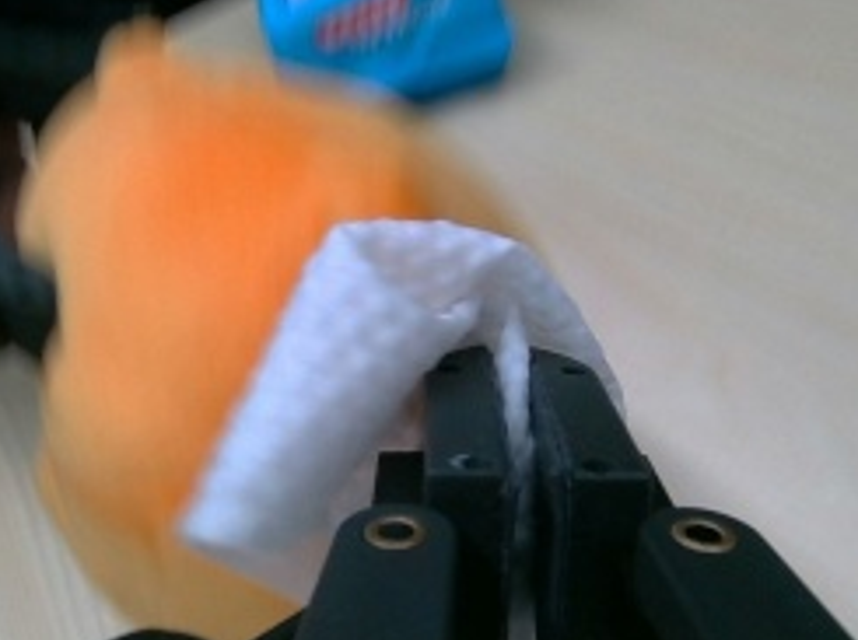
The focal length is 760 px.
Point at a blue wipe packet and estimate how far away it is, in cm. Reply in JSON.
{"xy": [379, 1], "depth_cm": 34.2}
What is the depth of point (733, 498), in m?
0.203
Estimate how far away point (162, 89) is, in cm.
13.6
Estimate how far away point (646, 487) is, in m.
0.071
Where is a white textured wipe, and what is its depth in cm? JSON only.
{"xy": [341, 400], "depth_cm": 9.2}
